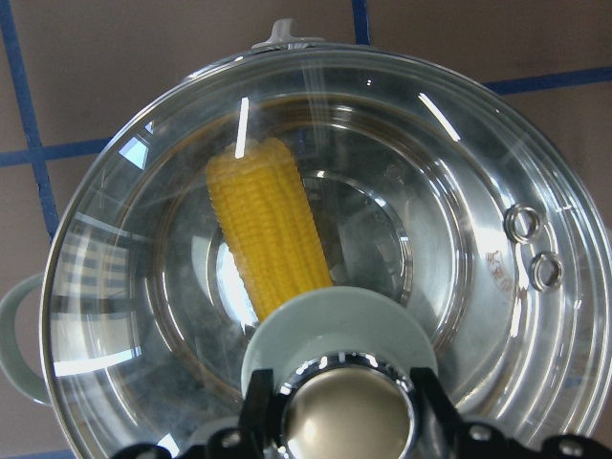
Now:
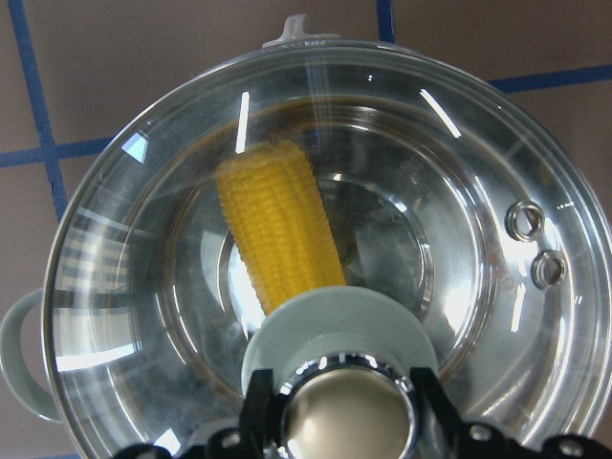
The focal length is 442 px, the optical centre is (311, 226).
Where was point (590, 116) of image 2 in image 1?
[556, 118]
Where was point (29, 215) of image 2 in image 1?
[15, 216]
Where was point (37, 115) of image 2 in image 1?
[25, 117]
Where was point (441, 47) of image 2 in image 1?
[416, 53]
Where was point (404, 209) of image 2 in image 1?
[384, 204]
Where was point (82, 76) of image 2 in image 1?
[70, 80]
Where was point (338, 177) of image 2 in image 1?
[321, 174]
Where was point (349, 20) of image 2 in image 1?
[330, 27]
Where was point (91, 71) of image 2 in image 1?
[79, 74]
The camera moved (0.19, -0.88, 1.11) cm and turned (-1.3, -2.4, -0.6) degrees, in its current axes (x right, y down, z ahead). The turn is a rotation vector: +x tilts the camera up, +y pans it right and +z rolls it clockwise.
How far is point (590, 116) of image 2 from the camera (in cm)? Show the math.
In image 1: (556, 118)
Lens distortion: small
With the camera's turn undone = (556, 118) rotated by (1.3, 2.4, 0.6) degrees = (584, 107)
Shift in y = 107 - 116 = -9 px, too small to triangulate
Estimated depth ~ 30.0 cm
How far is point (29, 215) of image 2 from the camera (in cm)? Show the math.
In image 1: (15, 216)
Lens distortion: small
With the camera's turn undone = (15, 216) rotated by (1.3, 2.4, 0.6) degrees = (41, 203)
Shift in x = 41 - 29 = 12 px
Pixels from centre = 41 - 311 = -270 px
Depth = (focal length * move right - pixels from centre * move ahead) / shift = (442 * 0.19 - (-270) * 1.11) / 12 = (83.98 - (-299.7)) / 12 = 383.68 / 12 = 32.0 cm
